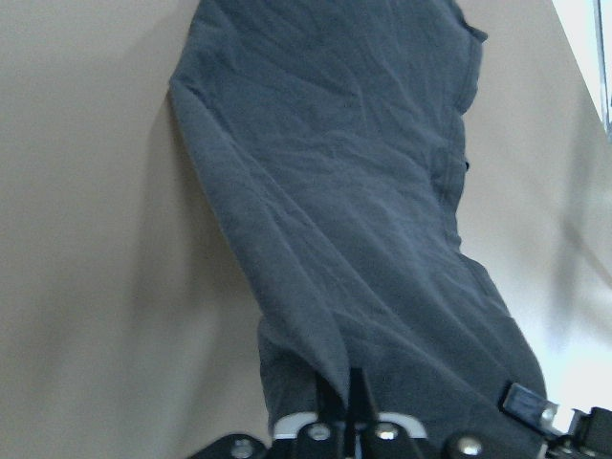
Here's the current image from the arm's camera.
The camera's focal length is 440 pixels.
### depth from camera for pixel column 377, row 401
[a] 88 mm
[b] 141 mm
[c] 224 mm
[c]

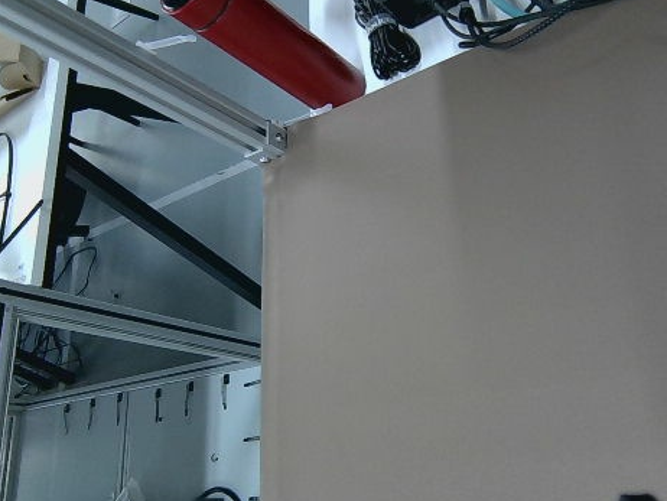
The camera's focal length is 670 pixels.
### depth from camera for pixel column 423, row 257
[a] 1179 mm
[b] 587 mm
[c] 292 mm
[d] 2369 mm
[b]

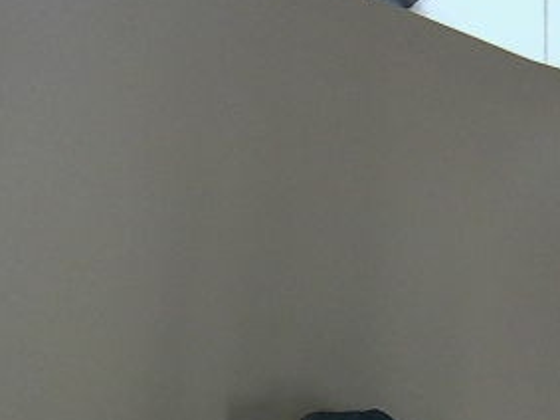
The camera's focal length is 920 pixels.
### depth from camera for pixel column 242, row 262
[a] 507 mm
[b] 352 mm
[b]

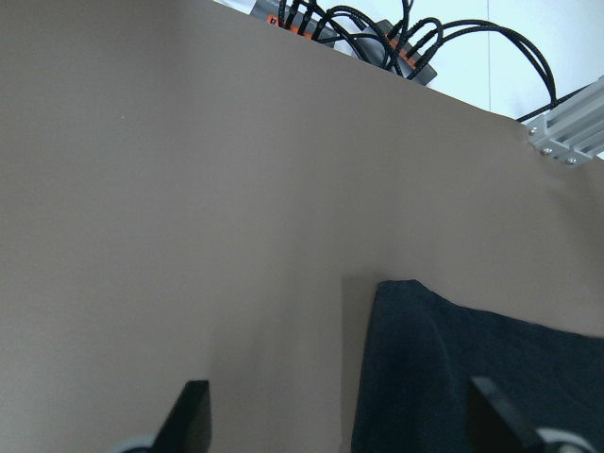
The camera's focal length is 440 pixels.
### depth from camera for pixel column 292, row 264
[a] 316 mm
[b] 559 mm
[a]

